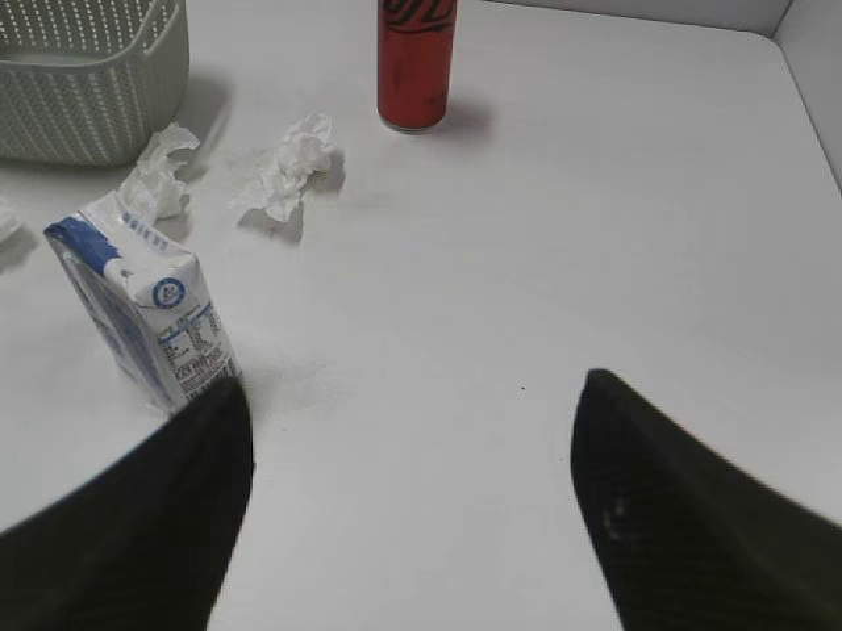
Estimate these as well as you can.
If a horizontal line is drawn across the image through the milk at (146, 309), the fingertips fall below it.
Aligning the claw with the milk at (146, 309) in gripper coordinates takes 10.1 centimeters to the left and 3.5 centimeters down.
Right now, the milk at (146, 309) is 16.4 centimeters from the gripper tips.
